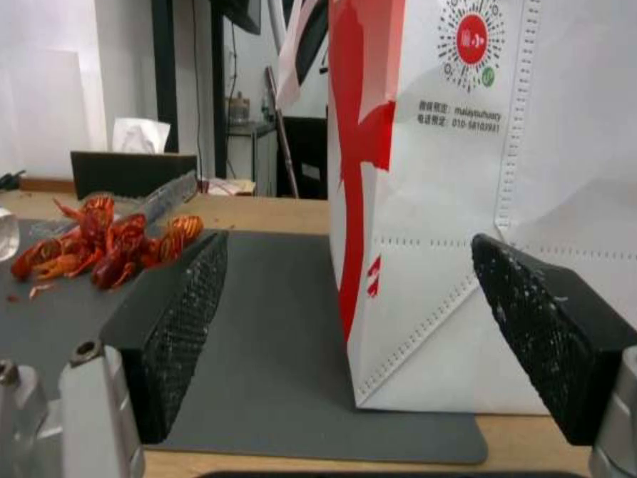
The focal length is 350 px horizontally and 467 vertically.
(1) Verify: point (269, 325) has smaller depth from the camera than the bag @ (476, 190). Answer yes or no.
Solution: no
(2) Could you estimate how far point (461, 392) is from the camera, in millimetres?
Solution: about 253mm
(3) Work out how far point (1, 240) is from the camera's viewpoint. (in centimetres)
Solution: about 45.1cm
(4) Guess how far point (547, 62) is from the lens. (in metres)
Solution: about 0.212m
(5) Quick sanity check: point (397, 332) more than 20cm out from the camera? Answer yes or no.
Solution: yes
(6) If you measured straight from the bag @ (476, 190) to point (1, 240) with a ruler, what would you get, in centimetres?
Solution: about 56.4cm
